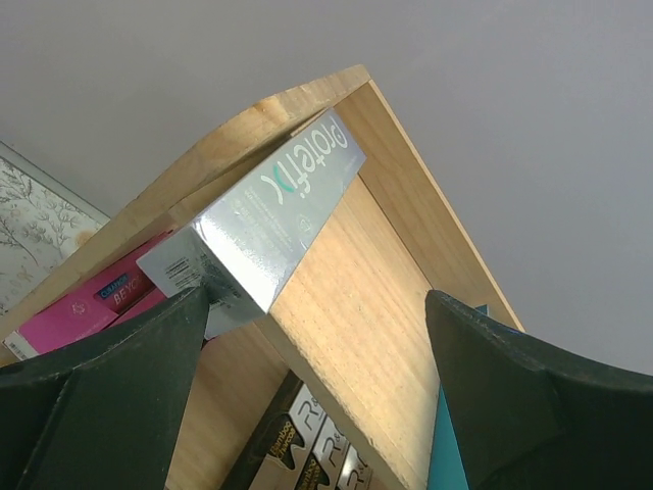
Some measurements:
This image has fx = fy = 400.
Query: how far is it the silver box seen at 270,219 to point 542,453
Measure in inches. Just the number.
Result: 4.9
Query: What's the 3D distance point 195,125 to point 230,327, in inches? Just the number.
Result: 16.7
Query: Quick one: depth of the silver box seen at 270,219, in inches? Just the number.
Result: 6.6
Query: I'm wondering how far point 71,42 is from point 634,276. Measure in inches. Just the number.
Result: 31.6
Query: Depth reading at point 634,276, in inches? Just the number.
Result: 22.5
Query: Which is the more distant of point 195,125 and point 542,453?
Result: point 195,125
Query: I want to know how far point 84,62 is from the camera. Measure in inches. Just the number.
Result: 18.7
